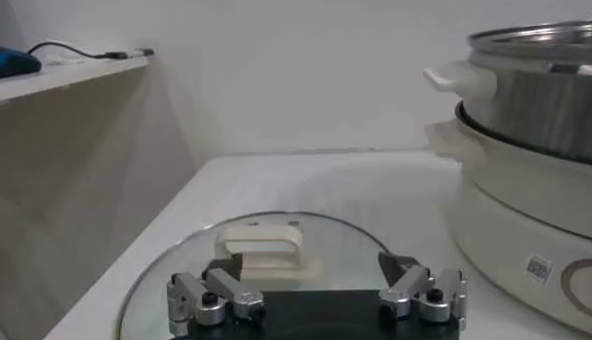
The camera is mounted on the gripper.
Prompt: Which is nearest the camera out of point (x=88, y=198) and point (x=236, y=102)?
Response: point (x=236, y=102)

Prompt: Pick the nearer of point (x=208, y=69) and point (x=136, y=230).
Response: point (x=208, y=69)

Prompt: How far off is point (x=236, y=102) from point (x=491, y=213)?
Response: 50.0 centimetres

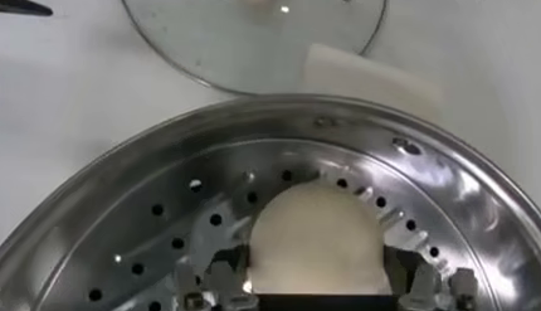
Prompt: Which is nearest the camera out of point (x=537, y=168) and point (x=388, y=176)?
Response: point (x=388, y=176)

Prompt: Pick the nearer of point (x=522, y=271) and point (x=199, y=184).
Response: point (x=522, y=271)

Prompt: How far off is point (x=199, y=184) from point (x=388, y=176)?
Response: 11.8 centimetres

